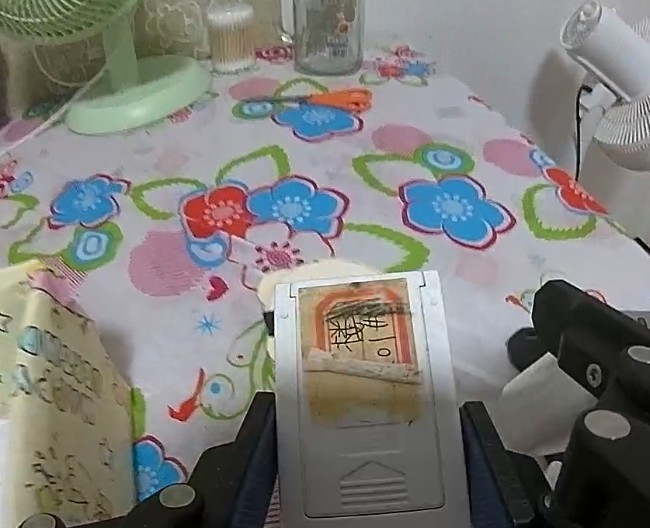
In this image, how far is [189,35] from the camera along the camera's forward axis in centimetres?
55.3

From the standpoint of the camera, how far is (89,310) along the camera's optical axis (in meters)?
0.267

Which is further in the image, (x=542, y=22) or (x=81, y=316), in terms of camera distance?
(x=542, y=22)

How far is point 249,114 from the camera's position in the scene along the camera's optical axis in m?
0.439

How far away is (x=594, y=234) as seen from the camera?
304 mm

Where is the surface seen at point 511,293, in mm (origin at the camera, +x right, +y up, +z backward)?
(110, -17, -266)

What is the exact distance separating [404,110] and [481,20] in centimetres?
35.2

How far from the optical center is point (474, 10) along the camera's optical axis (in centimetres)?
63.0

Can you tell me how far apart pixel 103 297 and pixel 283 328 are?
0.670 feet

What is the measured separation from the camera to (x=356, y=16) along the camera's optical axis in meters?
0.466

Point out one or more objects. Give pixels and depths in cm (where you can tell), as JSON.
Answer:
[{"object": "cotton swab jar", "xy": [230, 35], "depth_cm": 50.1}, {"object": "grey remote control", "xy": [373, 488], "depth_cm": 9.4}, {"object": "glass jar", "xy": [328, 10]}]

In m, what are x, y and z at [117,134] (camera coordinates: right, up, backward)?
(-0.208, 0.129, -0.432)

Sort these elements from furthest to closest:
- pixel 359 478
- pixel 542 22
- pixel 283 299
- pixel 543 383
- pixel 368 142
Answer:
pixel 542 22, pixel 368 142, pixel 543 383, pixel 283 299, pixel 359 478

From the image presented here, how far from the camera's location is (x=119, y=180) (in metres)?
0.370

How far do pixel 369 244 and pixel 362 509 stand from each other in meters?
0.218

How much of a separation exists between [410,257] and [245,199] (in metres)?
0.128

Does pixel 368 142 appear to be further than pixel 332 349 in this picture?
Yes

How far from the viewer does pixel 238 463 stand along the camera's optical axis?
0.277 feet
